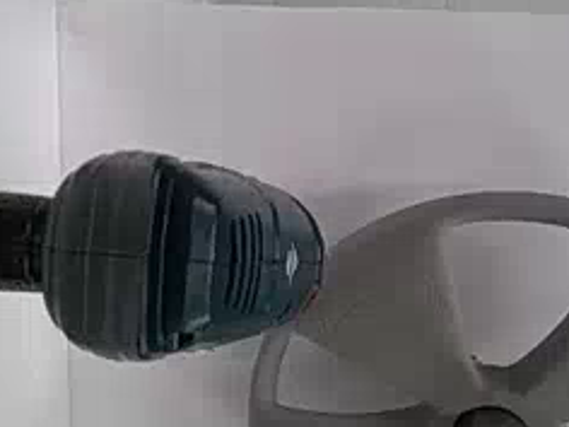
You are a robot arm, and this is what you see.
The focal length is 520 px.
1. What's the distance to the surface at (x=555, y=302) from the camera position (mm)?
373 mm.
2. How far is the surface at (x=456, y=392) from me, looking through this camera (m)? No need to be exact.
0.31 m.
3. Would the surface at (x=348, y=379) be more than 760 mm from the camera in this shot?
No.
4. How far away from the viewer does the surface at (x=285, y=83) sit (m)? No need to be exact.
0.35 m.
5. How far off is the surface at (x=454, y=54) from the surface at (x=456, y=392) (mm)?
209 mm.
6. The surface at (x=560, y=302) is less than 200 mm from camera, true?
No.
